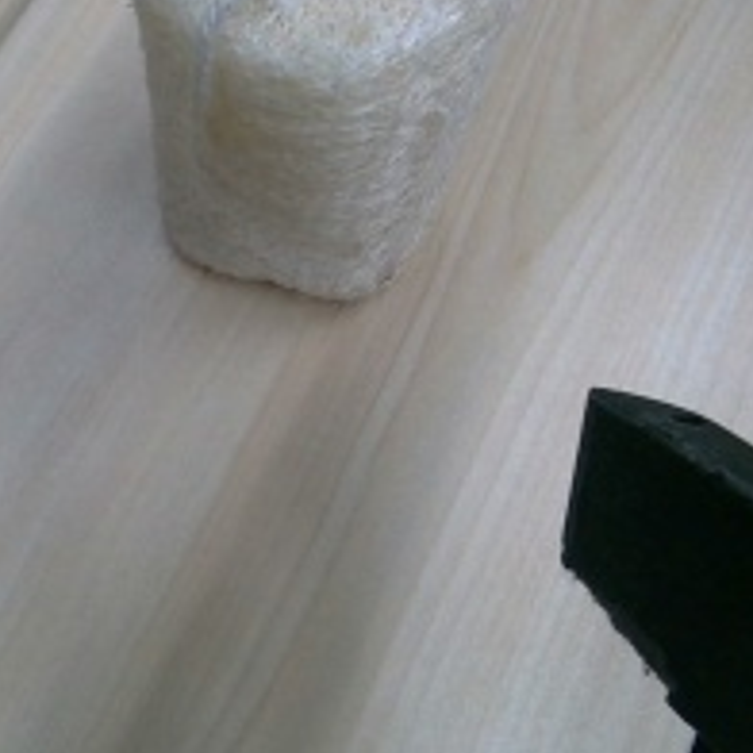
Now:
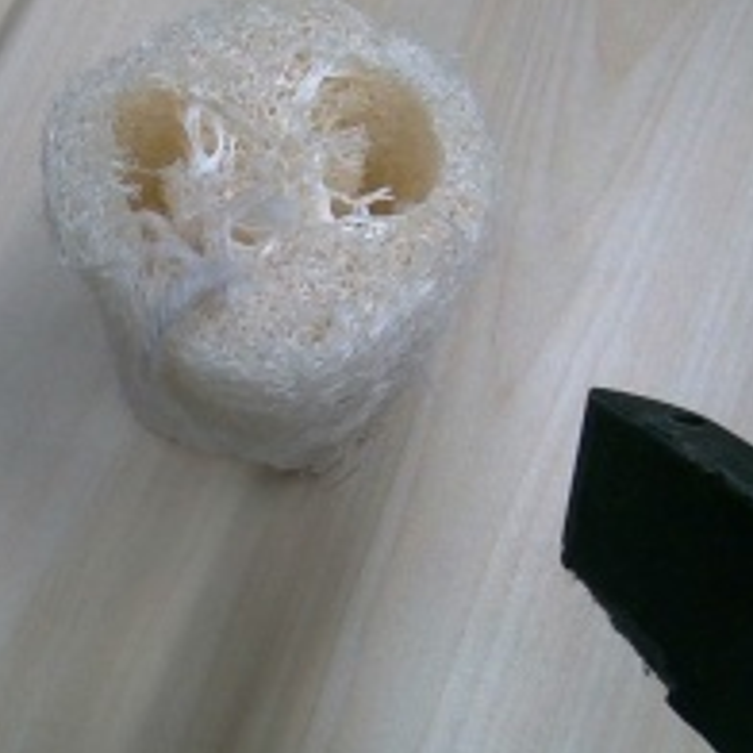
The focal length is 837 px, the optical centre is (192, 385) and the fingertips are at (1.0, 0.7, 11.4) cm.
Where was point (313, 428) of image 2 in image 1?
[341, 193]
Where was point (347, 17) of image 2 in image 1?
out of view
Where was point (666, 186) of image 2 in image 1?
[687, 92]
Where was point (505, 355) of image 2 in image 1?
[523, 227]
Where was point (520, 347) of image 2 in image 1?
[538, 223]
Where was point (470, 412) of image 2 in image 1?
[488, 276]
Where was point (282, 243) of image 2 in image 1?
out of view
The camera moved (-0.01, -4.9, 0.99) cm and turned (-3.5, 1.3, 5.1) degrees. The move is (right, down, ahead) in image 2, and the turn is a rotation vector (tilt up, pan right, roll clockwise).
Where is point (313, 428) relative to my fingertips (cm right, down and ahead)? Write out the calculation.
Same point in image 1: (341, 193)
Lens distortion: small
Without the rotation = (341, 193) rotated by (3.5, -1.3, -5.1) degrees = (304, 127)
Shift in y = 127 − 428 = -301 px
Pixels from centre = 127 − 385 = -258 px
Depth = (focal length × move down − pixels from centre × move ahead) ÷ shift = (837 × (-4.9) − (-258) × 0.99) ÷ (-301) = (-4101.3 − (-255.42)) ÷ (-301) = -3845.88 ÷ (-301) = 12.8 cm
Right of the camera = (x − centre x) × depth ÷ focal length = (313 − 192) × 12.8 ÷ 837 = 1.9 cm
Down from the camera = (y − centre y) × depth ÷ focal length = (428 − 385) × 12.8 ÷ 837 = 0.7 cm
From the fingertips = (right, down, depth) − fingertips = (1.9, 0.7, 12.8) − (1.0, 0.7, 11.4) = (0.9, 0.0, 1.4) cm
Between the fingers? maybe
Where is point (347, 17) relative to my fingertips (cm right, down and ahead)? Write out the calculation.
Same point in image 1: out of view, so can't triangulate
Depth ≈ 12.0 cm
Right of the camera = (x − centre x) × depth ÷ focal length = (347 − 192) × 12.0 ÷ 837 = 2.2 cm
Down from the camera = (y − centre y) × depth ÷ focal length = (17 − 385) × 12.0 ÷ 837 = -5.3 cm
From the fingertips = (right, down, depth) − fingertips = (2.2, -5.3, 12.0) − (1.0, 0.7, 11.4) = (1.2, -6.0, 0.6) cm
Between the fingers? no
